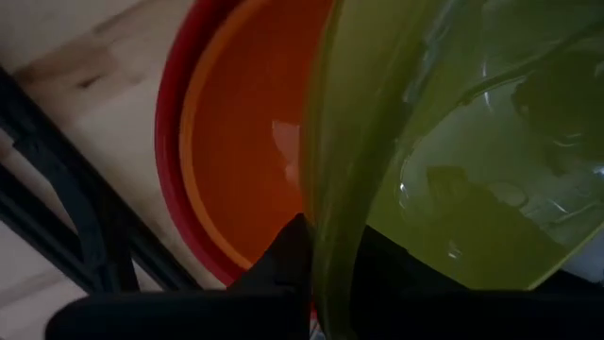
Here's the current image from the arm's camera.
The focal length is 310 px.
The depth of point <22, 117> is 21.8 centimeters.
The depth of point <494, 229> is 17.1 centimeters.
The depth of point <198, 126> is 17.4 centimeters.
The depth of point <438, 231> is 16.4 centimeters.
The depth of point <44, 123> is 22.8 centimeters.
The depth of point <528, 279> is 16.1 centimeters.
